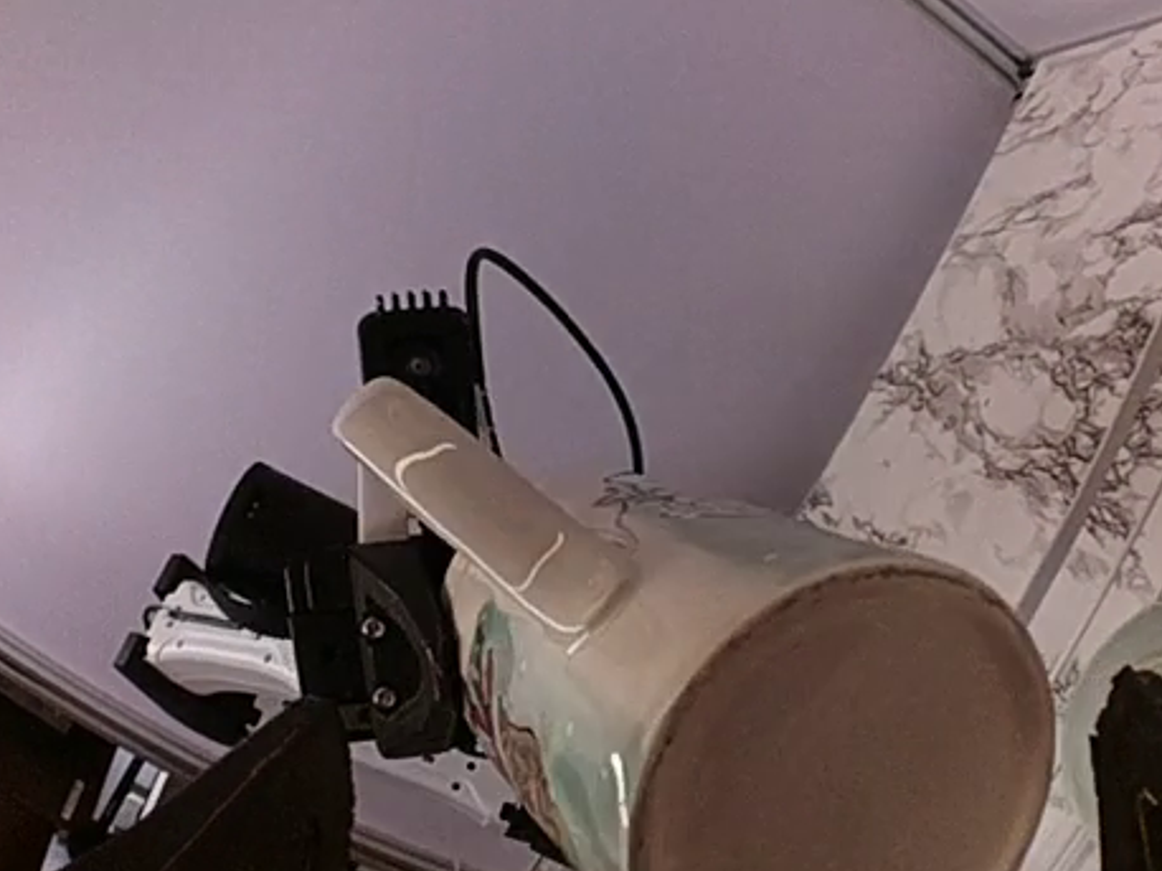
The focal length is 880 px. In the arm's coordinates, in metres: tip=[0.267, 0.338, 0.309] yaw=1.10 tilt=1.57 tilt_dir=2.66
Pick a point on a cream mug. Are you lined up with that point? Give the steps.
Cream mug: at (767, 719)
Going straight down, the gripper lands at: (792, 779)
Offset right in the image ≈ 0.001 m
Offset up in the image ≈ 0.006 m
Image right, in the arm's axes = (cos(yaw), sin(yaw)) = (cos(1.10), sin(1.10)) = (0.454, 0.891)
Image up, in the arm's axes = (-sin(yaw), cos(yaw)) = (-0.891, 0.454)
Move = offset right × image right + offset up × image up = 0.001 × (0.454, 0.891) + 0.006 × (-0.891, 0.454) = (-0.005, 0.004) m
New position = tip + move = (0.267, 0.338) + (-0.005, 0.004) = (0.262, 0.342) m
Distance to move = √((-0.005)² + 0.004²) = 0.006 m
Lined up (within 0.02 m)? 0.006 < 0.02, so yes
